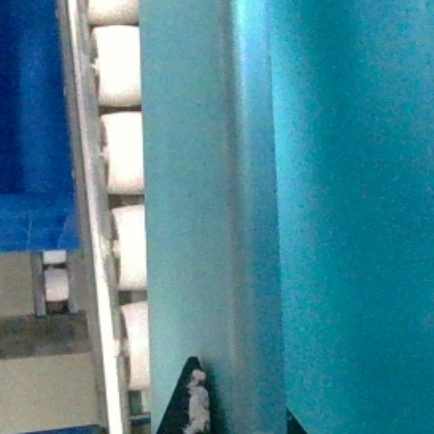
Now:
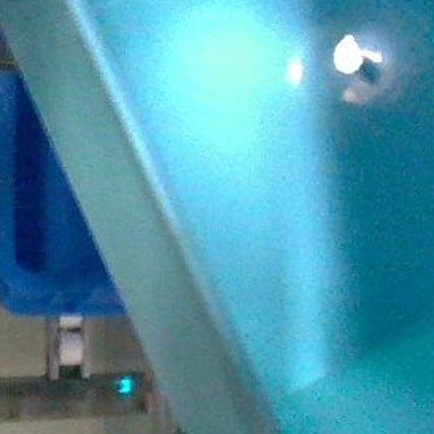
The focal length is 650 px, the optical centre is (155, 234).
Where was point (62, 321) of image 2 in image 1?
[46, 257]
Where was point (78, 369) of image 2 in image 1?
[66, 305]
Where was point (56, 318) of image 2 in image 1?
[40, 253]
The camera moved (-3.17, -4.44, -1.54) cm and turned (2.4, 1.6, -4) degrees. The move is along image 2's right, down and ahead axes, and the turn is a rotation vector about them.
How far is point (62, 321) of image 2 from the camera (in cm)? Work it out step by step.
In image 1: (46, 257)
Lens distortion: small
With the camera's turn undone = (46, 257) rotated by (-2.4, -1.6, 4) degrees = (25, 276)
Shift in y = 276 − 321 = -45 px
Pixels from centre = 276 − 234 = 42 px
Depth = (focal length × move down − pixels from centre × move ahead) ÷ shift = (650 × (-4.44) − 42 × (-1.54)) ÷ (-45) = (-2886 − (-64.68)) ÷ (-45) = -2821.32 ÷ (-45) = 62.7 cm
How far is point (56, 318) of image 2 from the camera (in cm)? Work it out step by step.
In image 1: (40, 253)
Lens distortion: small
With the camera's turn undone = (40, 253) rotated by (-2.4, -1.6, 4) degrees = (19, 272)
Shift in y = 272 − 318 = -46 px
Pixels from centre = 272 − 234 = 38 px
Depth = (focal length × move down − pixels from centre × move ahead) ÷ shift = (650 × (-4.44) − 38 × (-1.54)) ÷ (-46) = (-2886 − (-58.52)) ÷ (-46) = -2827.48 ÷ (-46) = 61.5 cm
